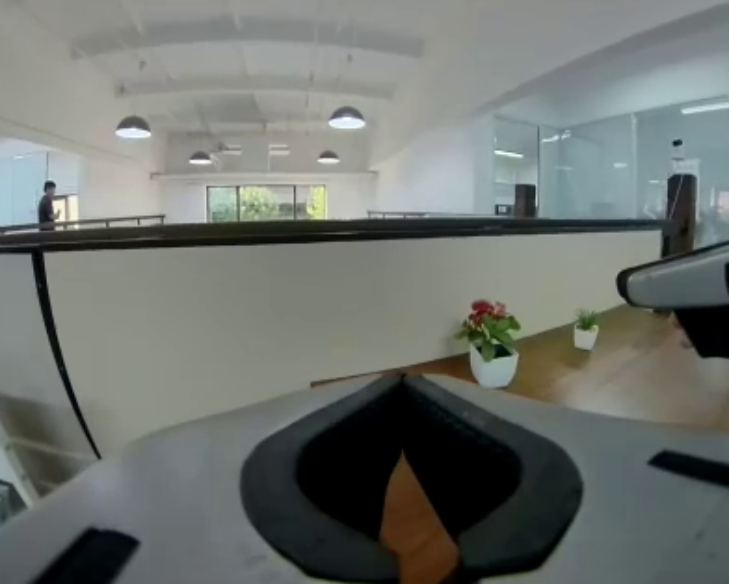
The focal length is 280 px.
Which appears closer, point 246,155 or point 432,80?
point 432,80

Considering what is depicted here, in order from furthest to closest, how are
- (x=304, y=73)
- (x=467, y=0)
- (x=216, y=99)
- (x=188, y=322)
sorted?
1. (x=216, y=99)
2. (x=304, y=73)
3. (x=467, y=0)
4. (x=188, y=322)

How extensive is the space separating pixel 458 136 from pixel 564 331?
10.933ft

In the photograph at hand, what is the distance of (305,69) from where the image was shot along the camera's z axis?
350.0 cm

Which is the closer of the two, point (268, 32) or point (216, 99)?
point (268, 32)

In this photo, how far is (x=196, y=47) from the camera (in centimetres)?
269.8

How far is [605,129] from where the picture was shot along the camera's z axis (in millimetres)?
2485

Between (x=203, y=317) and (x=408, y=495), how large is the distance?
39.0 cm

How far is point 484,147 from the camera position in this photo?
302.6 centimetres

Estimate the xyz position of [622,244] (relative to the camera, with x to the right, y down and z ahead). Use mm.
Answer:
(799, -115, 656)

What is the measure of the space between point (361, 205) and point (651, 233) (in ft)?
15.913

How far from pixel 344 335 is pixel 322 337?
0.129 feet

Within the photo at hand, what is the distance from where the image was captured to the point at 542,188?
10.874ft

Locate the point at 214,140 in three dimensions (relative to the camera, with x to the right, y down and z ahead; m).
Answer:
(-2.964, -2.777, 4.596)

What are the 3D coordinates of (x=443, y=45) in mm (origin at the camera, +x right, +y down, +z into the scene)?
(985, -3214, 2697)

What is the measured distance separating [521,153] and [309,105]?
3.765 m

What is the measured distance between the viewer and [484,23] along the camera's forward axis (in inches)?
76.19

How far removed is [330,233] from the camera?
1.517 feet

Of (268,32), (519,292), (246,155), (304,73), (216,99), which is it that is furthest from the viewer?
(246,155)

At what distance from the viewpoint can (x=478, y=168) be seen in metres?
3.087

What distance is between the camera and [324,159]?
4855mm

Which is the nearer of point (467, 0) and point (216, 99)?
point (467, 0)

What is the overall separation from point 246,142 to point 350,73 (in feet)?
7.915
